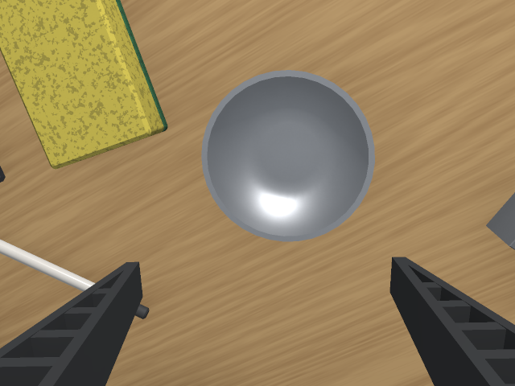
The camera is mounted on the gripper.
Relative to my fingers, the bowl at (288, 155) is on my right.
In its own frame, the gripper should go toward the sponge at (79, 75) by 0.09 meters to the left and 0.04 meters up.
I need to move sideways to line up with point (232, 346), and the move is 0.02 meters to the left.
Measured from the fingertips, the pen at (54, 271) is 0.22 meters away.
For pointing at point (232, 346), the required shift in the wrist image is down.
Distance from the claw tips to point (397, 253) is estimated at 0.17 meters.
